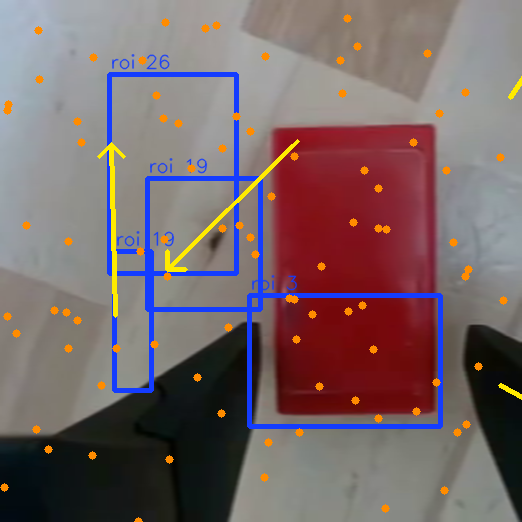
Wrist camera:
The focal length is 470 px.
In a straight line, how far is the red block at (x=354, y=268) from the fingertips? About 0.8 inches straight-line.
